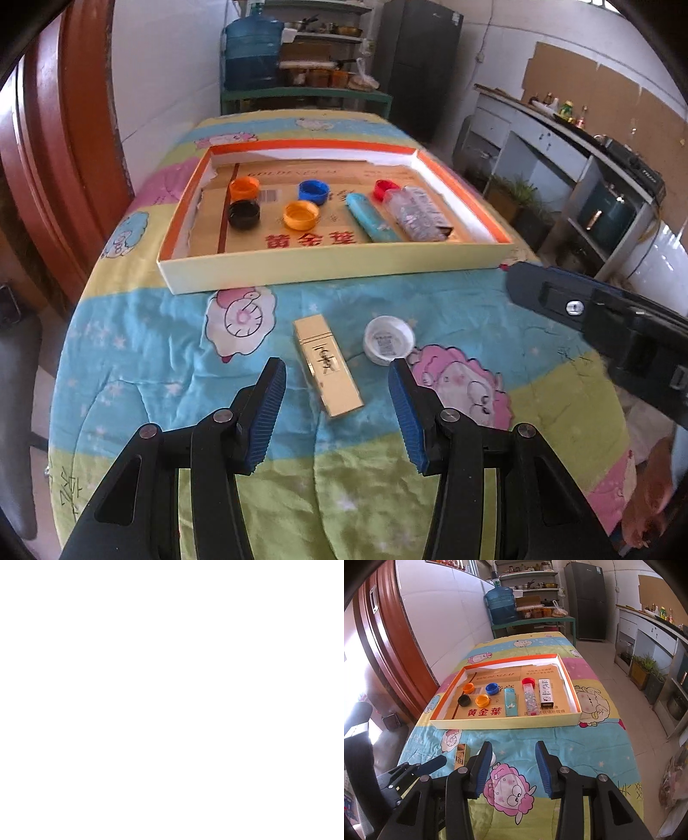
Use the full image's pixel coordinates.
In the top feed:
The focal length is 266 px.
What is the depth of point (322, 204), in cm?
25.2
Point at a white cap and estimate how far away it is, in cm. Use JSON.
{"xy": [388, 339], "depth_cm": 16.0}
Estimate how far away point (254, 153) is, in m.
0.304
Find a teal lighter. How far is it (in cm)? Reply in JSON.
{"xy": [370, 217], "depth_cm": 23.0}
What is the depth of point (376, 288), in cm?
19.3
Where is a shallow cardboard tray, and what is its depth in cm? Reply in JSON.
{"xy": [326, 269], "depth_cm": 18.4}
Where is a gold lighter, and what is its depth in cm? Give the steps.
Location: (326, 365)
Endpoints: (309, 372), (343, 358)
Size in the image = sqrt((343 - 309)**2 + (372 - 358)**2) = 37 px
True size ~ 1.9 cm
Depth = focal length * true size / size in the image = 266 * 1.9 / 37 = 13.7 cm
